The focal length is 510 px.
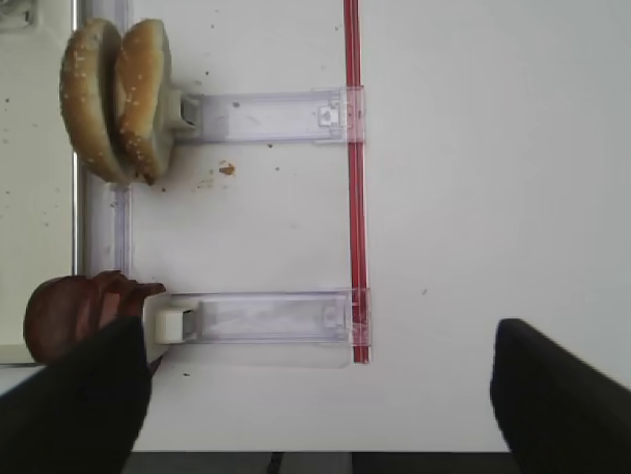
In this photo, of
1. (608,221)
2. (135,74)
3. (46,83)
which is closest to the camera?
(135,74)

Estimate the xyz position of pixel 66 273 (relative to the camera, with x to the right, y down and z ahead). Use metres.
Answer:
(-0.171, 0.025, 0.355)

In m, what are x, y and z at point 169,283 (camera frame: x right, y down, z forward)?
(-0.100, 0.031, 0.350)

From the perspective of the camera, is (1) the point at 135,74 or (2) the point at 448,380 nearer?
(1) the point at 135,74

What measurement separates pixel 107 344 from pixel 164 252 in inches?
10.10

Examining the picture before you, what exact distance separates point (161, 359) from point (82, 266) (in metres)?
0.083

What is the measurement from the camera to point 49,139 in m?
0.358

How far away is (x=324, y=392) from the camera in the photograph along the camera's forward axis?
341 millimetres

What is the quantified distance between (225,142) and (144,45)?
0.092 metres

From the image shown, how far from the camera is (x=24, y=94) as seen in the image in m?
0.360

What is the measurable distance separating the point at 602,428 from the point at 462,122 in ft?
0.956

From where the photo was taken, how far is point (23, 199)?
358 mm

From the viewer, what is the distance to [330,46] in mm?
349

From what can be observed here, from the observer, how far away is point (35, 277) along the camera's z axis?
35.6 cm

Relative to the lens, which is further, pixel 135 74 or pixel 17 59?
pixel 17 59

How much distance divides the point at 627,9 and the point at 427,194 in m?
0.185

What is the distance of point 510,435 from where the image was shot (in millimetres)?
111

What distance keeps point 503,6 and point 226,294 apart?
10.77 inches

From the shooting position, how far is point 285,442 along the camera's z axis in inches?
13.47

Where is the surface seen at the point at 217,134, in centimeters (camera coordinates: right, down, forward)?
(-6.8, -7.1, 35.2)

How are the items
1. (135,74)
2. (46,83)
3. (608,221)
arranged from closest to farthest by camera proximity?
1. (135,74)
2. (608,221)
3. (46,83)

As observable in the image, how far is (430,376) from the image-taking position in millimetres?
338

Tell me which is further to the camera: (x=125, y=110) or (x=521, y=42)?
(x=521, y=42)
